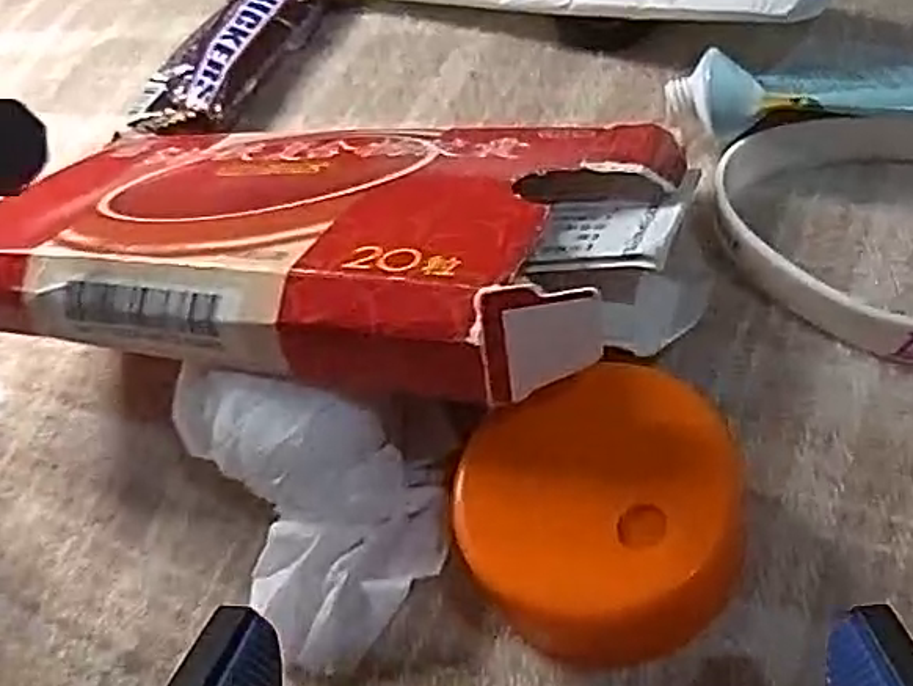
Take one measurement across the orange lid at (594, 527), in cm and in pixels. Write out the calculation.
Actual size ≈ 4.5 cm
Edge pixels: (473, 583), (742, 459)
Size in pixels = √((742 - 473)² + (583 - 459)²) = 296 px
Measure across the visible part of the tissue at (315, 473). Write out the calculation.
Actual size ≈ 4.6 cm
Edge pixels: (276, 379), (380, 630)
Size in pixels = √((380 - 276)² + (630 - 379)²) = 272 px
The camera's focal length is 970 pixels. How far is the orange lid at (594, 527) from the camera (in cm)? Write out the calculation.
Depth = focal length × actual size / size in pixels = 970 × 4.5 / 296 = 14.7 cm
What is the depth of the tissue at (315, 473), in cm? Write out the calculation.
Depth = focal length × actual size / size in pixels = 970 × 4.6 / 272 = 16.4 cm
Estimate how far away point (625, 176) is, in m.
0.179
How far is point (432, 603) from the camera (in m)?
0.167
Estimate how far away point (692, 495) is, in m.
0.145
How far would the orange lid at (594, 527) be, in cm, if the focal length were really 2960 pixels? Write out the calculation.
Depth = focal length × actual size / size in pixels = 2960 × 4.5 / 296 = 45.0 cm
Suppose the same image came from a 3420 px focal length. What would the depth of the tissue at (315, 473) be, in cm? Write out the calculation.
Depth = focal length × actual size / size in pixels = 3420 × 4.6 / 272 = 57.8 cm
